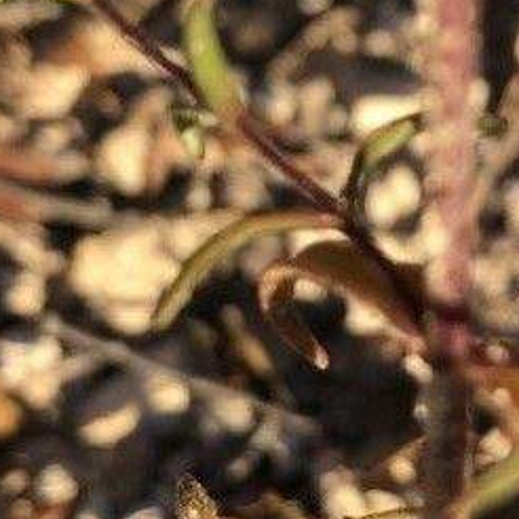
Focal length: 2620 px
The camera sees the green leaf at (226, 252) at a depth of 19.2cm.
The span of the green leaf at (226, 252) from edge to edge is 0.2cm.
